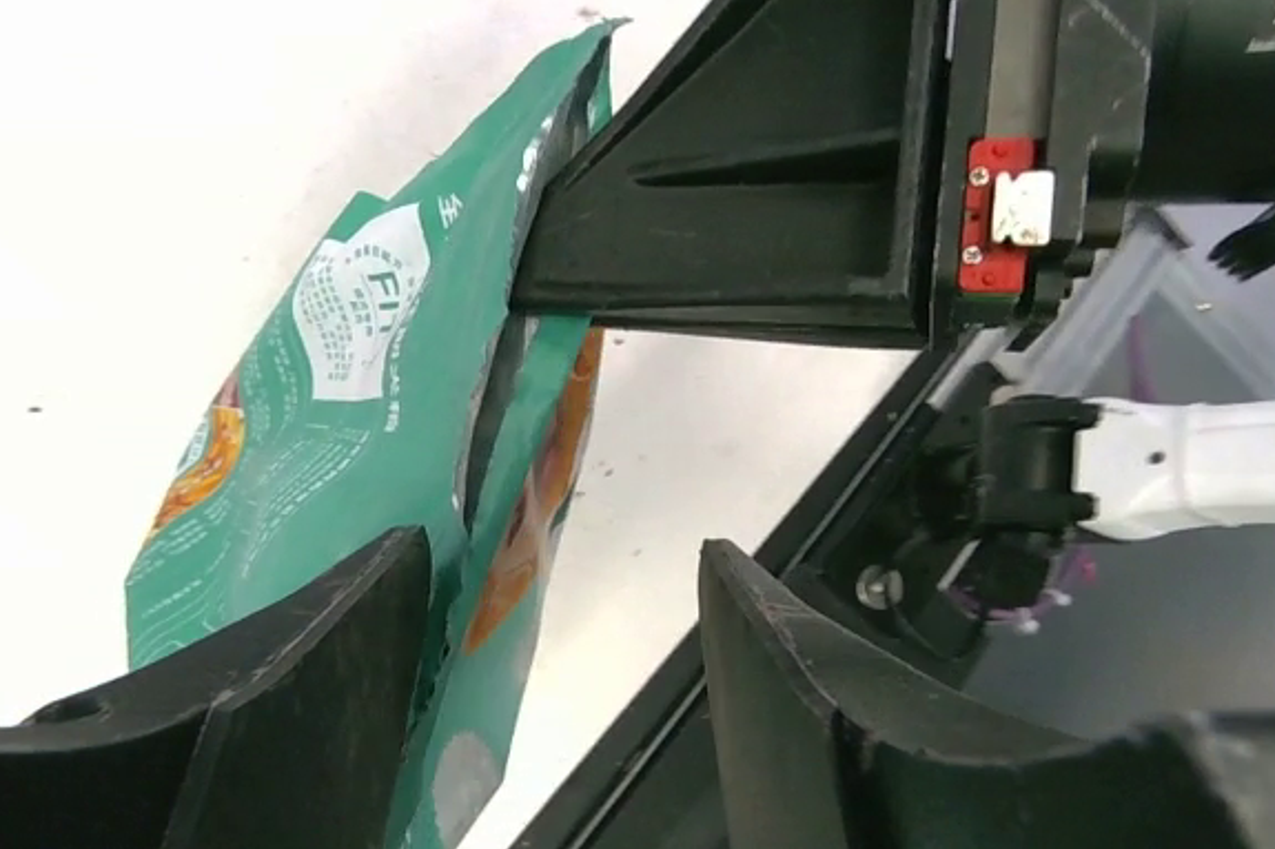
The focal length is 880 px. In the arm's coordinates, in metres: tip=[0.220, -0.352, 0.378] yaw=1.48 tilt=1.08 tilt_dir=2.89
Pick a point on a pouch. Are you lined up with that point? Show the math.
Pouch: at (329, 400)
Where the gripper would land if it went straight down: (407, 586)
Offset right in the picture ≈ -0.041 m
Offset up in the picture ≈ 0.047 m
Picture right, in the arm's axes = (cos(yaw), sin(yaw)) = (cos(1.48), sin(1.48)) = (0.091, 0.996)
Picture up, in the arm's axes = (-sin(yaw), cos(yaw)) = (-0.996, 0.091)
Move = offset right × picture right + offset up × picture up = -0.041 × (0.091, 0.996) + 0.047 × (-0.996, 0.091) = (-0.051, -0.037) m
Target = tip + move = (0.220, -0.352) + (-0.051, -0.037) = (0.169, -0.389) m
Length of the move = √((-0.051)² + (-0.037)²) = 0.063 m
Lined up (within 0.02 m)? 0.063 ≥ 0.02, so no
